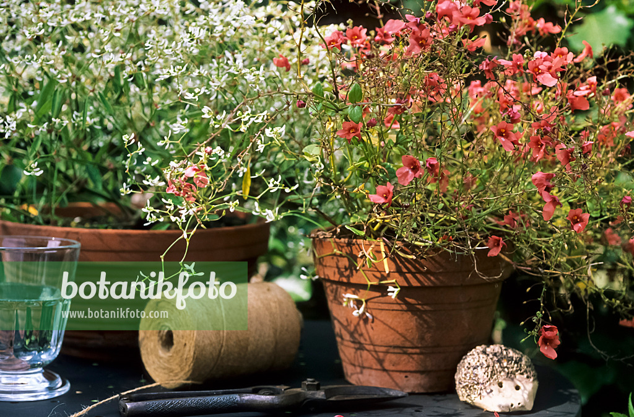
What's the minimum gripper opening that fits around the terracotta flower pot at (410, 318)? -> It's about 4.8 inches across.
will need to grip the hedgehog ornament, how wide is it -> Probably around 2.3 inches.
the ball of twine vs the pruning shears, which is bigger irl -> It's the pruning shears.
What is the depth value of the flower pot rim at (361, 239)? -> The depth is 26.7 inches.
